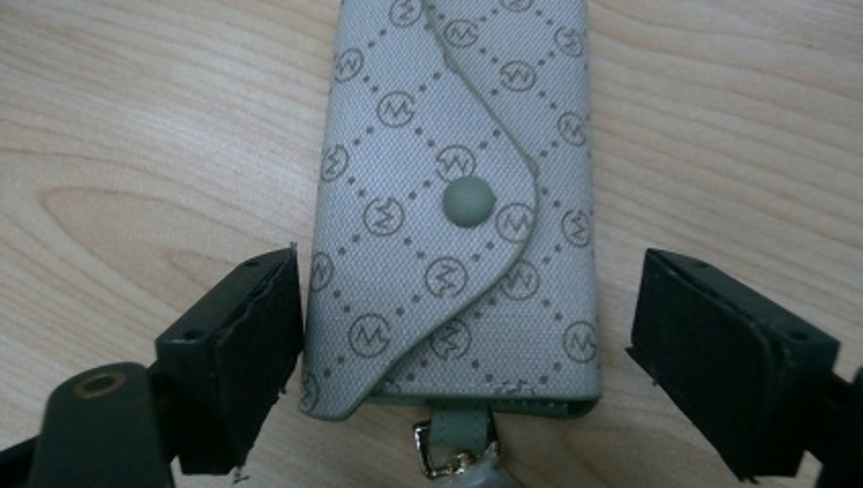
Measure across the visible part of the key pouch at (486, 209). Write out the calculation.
Physical size ~ 5.9 cm
Edge pixels: (318, 209), (591, 209)
Apparent size = 591 - 318 = 273 px
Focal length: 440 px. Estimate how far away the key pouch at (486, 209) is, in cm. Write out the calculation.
Distance from the camera = focal length * physical size / apparent size = 440 * 5.9 / 273 = 9.5 cm
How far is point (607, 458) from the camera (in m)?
0.106
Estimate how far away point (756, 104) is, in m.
0.125
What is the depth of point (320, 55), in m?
0.126
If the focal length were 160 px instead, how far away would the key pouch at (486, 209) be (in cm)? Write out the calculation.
Distance from the camera = focal length * physical size / apparent size = 160 * 5.9 / 273 = 3.5 cm
